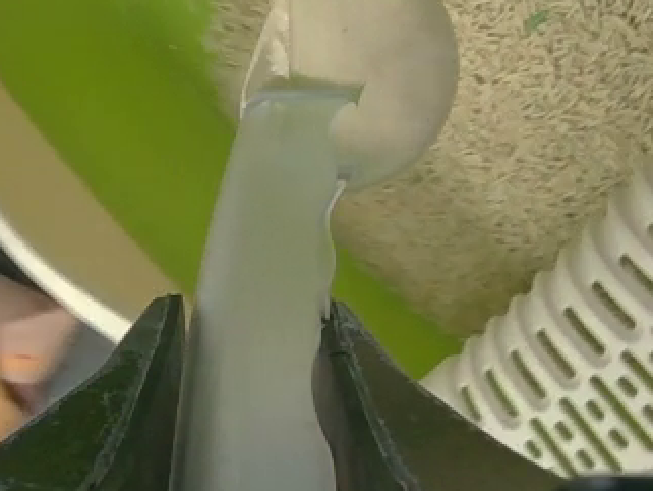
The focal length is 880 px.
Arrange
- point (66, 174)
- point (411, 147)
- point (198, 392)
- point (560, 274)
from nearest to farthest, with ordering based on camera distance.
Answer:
1. point (198, 392)
2. point (411, 147)
3. point (560, 274)
4. point (66, 174)

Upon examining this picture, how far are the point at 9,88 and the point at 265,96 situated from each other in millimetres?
245

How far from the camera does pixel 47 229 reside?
31.5 centimetres

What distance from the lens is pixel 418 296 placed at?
383mm

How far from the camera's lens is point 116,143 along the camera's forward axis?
38.5 cm

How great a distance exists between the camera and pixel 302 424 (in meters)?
0.133

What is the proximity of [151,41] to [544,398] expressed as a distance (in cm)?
25.2

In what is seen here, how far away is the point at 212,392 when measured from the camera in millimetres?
135

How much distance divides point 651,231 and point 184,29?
0.248 metres

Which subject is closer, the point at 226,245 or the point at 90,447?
the point at 90,447

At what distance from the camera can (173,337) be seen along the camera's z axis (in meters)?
0.126

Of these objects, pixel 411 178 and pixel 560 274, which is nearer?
pixel 560 274

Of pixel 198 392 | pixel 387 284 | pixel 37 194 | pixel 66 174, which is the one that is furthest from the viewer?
pixel 387 284

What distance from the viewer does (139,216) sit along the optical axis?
366mm

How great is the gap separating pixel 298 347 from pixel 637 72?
0.210 metres

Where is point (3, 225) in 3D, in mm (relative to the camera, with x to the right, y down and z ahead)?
(-114, -7, 299)

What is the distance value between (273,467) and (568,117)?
0.228 metres

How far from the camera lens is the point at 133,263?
340 mm

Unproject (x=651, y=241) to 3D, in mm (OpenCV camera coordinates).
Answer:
(87, -1, 242)

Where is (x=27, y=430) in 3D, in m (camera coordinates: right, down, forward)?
(-0.031, 0.019, 0.090)

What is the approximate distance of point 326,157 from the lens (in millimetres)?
161

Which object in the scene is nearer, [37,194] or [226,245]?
[226,245]

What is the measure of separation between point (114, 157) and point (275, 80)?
0.755 ft
